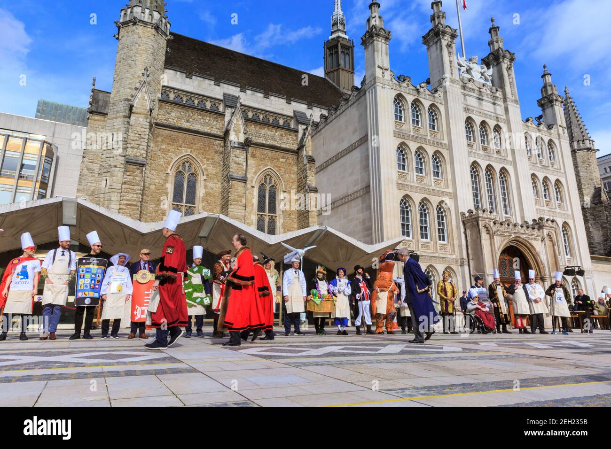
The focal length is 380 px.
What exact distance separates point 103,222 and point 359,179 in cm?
1354

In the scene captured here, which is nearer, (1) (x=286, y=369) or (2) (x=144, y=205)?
(1) (x=286, y=369)

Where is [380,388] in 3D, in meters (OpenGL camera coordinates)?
(0.57, -1.25, -2.92)

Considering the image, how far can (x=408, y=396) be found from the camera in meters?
2.65

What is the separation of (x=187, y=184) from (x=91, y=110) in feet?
20.2

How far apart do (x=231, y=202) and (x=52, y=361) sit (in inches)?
616

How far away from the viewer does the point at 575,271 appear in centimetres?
2367

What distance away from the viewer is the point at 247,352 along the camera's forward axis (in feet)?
17.5

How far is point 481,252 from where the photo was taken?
20094 millimetres

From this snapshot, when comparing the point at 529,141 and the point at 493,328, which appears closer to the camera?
the point at 493,328

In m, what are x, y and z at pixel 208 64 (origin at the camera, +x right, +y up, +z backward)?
(-7.36, 12.19, -29.11)

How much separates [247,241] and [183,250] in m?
9.01

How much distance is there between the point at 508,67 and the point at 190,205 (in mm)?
23236

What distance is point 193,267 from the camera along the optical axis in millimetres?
9391

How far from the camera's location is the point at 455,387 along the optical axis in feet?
9.98

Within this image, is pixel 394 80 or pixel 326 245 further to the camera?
pixel 394 80

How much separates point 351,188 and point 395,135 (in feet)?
12.6

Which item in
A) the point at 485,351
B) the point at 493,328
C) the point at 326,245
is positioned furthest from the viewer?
the point at 326,245

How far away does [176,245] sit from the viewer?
231 inches

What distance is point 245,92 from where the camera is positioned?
90.1 feet

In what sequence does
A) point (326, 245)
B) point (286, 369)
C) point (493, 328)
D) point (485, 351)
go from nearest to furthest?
point (286, 369) < point (485, 351) < point (493, 328) < point (326, 245)

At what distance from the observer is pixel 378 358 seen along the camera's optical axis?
491 centimetres

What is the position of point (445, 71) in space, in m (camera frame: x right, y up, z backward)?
(8.60, 9.41, -23.44)
